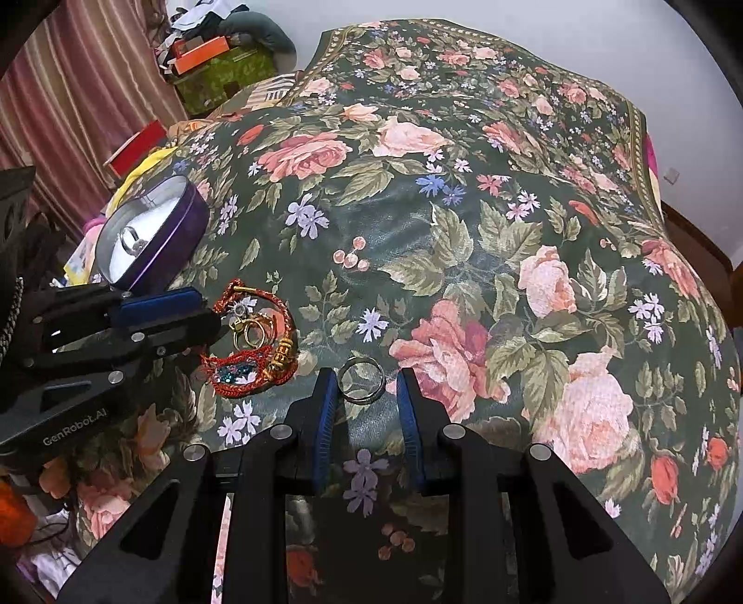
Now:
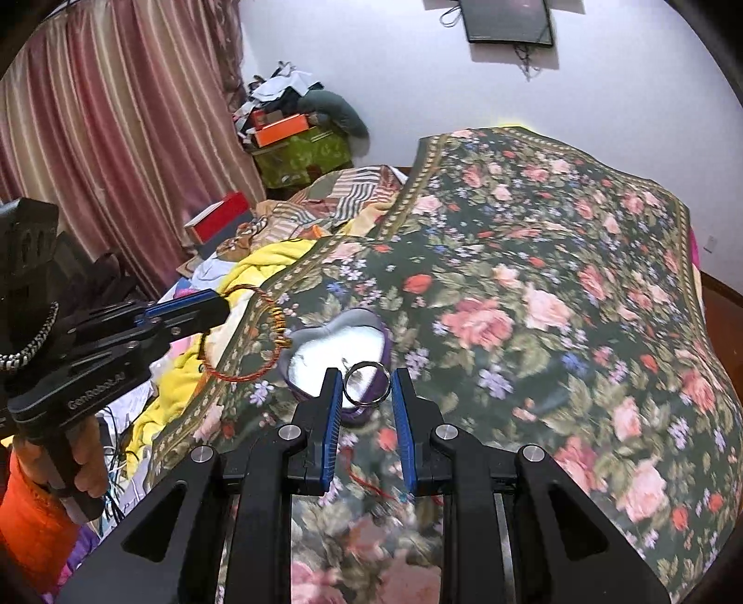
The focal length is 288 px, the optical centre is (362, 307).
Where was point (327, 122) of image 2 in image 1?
[250, 42]
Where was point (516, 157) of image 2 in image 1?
[431, 43]
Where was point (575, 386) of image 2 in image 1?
[440, 220]
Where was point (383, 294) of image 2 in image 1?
[218, 156]
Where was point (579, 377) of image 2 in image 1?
[448, 208]
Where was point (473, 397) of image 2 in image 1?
[279, 243]
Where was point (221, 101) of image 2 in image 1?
[143, 37]
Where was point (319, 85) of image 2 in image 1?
[244, 7]
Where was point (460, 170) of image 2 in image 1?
[362, 54]
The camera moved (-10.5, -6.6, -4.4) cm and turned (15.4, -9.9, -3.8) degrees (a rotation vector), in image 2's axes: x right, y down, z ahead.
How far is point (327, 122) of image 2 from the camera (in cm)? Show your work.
In image 1: (250, 42)
Lens distortion: too large to triangulate
Depth by eye ~ 134.5 cm
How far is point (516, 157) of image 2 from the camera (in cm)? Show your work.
In image 1: (431, 43)
Lens distortion: too large to triangulate
Depth by eye ~ 53.2 cm
